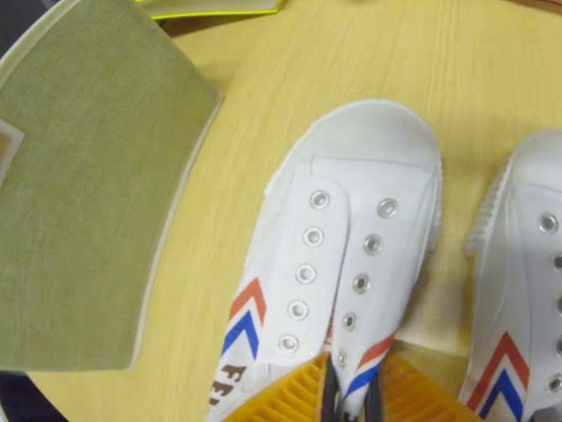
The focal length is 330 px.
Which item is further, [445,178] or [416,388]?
[445,178]

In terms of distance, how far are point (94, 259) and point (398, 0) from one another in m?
0.371

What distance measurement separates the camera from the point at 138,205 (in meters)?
0.221

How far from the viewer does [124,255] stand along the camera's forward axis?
0.214 meters

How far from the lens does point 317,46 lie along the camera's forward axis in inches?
10.38

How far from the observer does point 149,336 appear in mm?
223

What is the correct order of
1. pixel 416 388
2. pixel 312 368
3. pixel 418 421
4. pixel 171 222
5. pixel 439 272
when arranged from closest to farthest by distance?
pixel 418 421 → pixel 416 388 → pixel 312 368 → pixel 439 272 → pixel 171 222

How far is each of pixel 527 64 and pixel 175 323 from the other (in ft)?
1.158

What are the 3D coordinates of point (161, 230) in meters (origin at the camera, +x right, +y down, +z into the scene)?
(-0.095, 0.016, 0.244)

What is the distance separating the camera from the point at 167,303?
22.4 centimetres

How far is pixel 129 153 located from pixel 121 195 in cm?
3.3

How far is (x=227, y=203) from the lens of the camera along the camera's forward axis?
0.763ft

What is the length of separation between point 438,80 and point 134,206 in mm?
244

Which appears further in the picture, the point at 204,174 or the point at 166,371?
the point at 204,174

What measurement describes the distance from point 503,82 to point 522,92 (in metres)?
0.017

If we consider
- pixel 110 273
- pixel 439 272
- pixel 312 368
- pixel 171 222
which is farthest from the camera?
pixel 171 222

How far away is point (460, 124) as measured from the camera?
185mm

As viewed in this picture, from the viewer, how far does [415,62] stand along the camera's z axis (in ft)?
0.713

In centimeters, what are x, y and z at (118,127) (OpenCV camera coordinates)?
(-11.2, -6.3, 19.2)

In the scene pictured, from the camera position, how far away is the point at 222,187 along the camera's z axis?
24.0 centimetres

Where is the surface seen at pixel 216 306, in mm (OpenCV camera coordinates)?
(-45, 70, 204)

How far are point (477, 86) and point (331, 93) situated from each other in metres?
0.112

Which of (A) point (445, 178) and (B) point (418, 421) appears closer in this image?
(B) point (418, 421)
